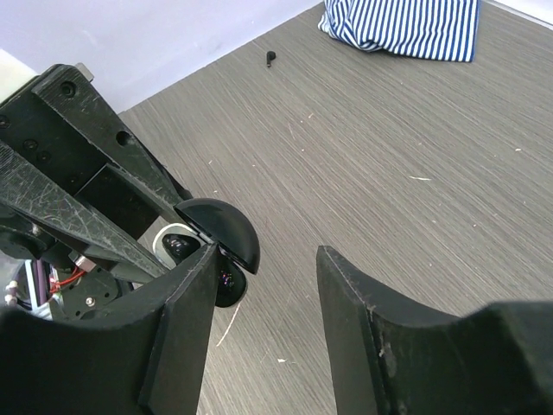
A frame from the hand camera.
Range to the spot at pixel (95, 81)? Report lengths in cm. -> 59.1 cm
How far into the scene is the spot at pixel (489, 278), counting from the camera? Report lengths in cm. -> 34.4 cm
Between the spot at pixel (366, 311) and the spot at pixel (483, 207), which is at greater depth? -> The spot at pixel (483, 207)
I need to know which is nearer the camera, the spot at pixel (500, 138) or the spot at pixel (131, 124). -> The spot at pixel (500, 138)
How far into the scene is the spot at pixel (16, 261), counting from the camera? Report lengths in cm. -> 48.3 cm
Compute the norm of the vector from the spot at pixel (483, 207) to the spot at pixel (95, 81). Report lengths in cm. -> 63.0 cm
How much is the distance from the spot at pixel (131, 124) to the spot at pixel (489, 278)? Report lengths in cm. -> 57.3 cm
